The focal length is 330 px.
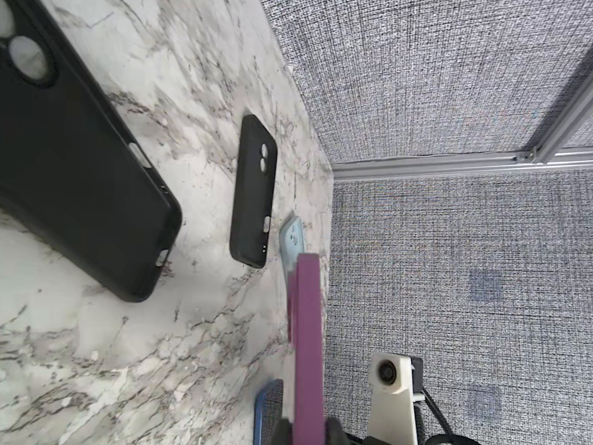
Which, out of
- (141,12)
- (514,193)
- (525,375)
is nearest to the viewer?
(141,12)

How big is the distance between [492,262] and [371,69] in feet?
1.568

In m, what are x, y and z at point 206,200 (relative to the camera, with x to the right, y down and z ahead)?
(-0.077, -0.017, 0.292)

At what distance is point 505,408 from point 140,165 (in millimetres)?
790

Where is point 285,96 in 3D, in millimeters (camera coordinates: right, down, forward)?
(-15, -169, 497)

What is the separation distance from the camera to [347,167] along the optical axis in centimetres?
85.8

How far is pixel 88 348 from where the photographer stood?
0.177 m

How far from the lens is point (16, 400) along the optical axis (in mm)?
142

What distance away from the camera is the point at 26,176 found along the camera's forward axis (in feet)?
0.498

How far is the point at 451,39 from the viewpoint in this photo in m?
0.504

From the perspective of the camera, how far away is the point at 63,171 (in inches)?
6.63

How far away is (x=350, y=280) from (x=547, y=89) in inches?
20.15

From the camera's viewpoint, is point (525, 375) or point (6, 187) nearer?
point (6, 187)

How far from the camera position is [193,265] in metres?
0.271

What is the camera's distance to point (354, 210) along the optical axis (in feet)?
2.824

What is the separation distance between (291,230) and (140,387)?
308mm

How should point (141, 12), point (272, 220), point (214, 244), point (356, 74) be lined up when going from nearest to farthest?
point (141, 12) → point (214, 244) → point (272, 220) → point (356, 74)

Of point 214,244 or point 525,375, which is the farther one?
point 525,375

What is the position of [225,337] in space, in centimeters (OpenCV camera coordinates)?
(-6.8, 10.5, 31.5)

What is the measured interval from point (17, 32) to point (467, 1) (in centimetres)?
49.4

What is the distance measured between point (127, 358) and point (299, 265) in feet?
0.529

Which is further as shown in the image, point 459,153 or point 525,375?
point 459,153

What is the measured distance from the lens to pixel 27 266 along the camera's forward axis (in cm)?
15.1
